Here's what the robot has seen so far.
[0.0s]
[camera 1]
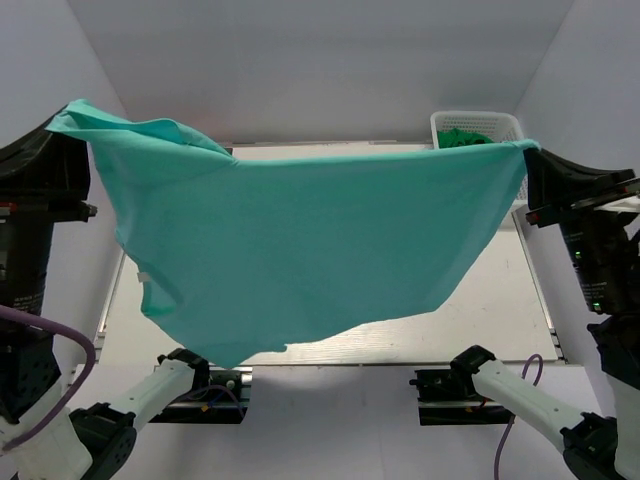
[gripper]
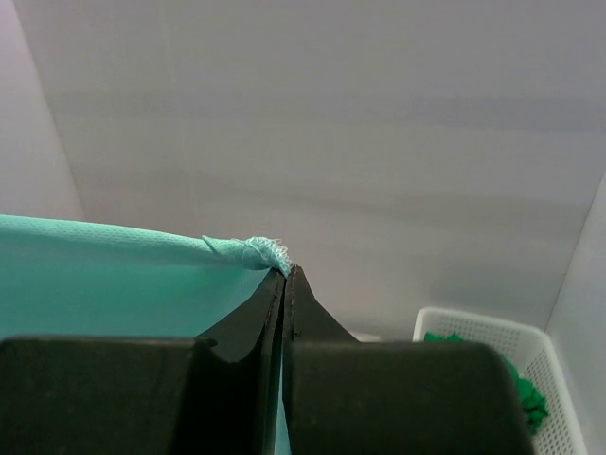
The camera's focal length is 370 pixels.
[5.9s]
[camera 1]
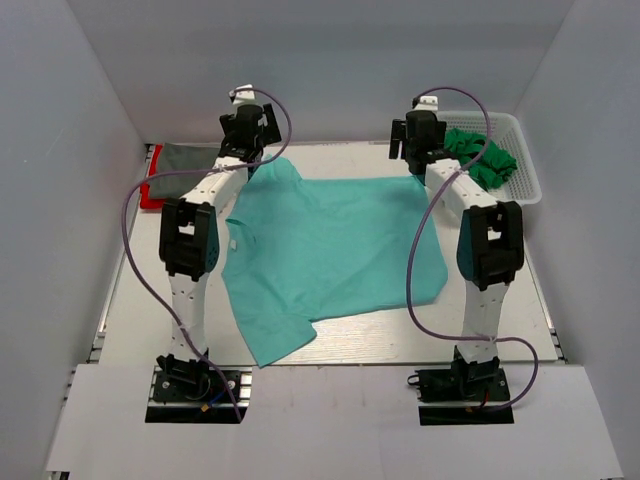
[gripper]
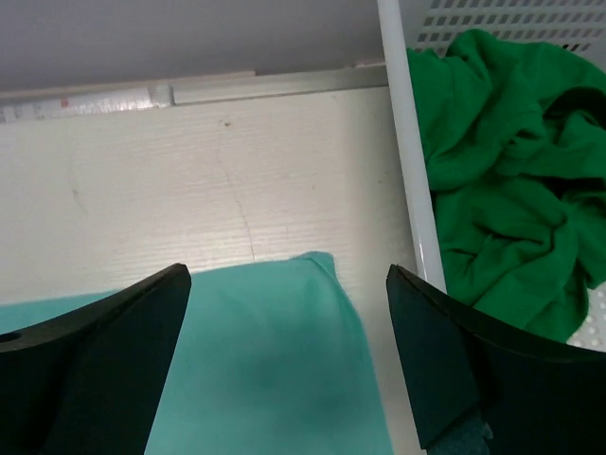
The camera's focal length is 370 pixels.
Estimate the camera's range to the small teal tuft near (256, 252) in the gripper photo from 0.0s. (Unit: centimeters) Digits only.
13.7
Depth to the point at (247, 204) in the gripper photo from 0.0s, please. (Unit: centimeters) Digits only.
86.9
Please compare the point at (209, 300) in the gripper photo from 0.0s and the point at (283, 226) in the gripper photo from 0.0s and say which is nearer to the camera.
point at (209, 300) in the gripper photo from 0.0s
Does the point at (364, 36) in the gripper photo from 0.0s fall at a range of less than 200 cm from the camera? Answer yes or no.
Yes
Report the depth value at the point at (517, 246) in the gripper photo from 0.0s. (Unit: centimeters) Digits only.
72.6
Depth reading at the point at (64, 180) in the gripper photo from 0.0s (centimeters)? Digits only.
97.8
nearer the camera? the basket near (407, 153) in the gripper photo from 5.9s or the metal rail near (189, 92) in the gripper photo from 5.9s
basket
